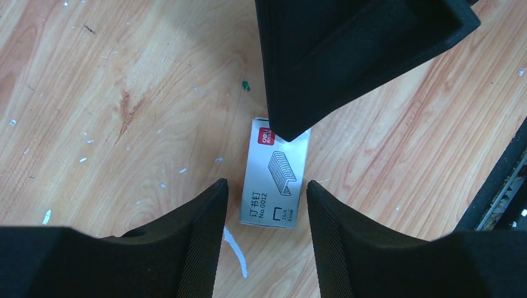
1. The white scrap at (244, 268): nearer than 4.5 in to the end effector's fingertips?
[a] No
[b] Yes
[b] Yes
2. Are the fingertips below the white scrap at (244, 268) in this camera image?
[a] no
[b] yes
[a] no
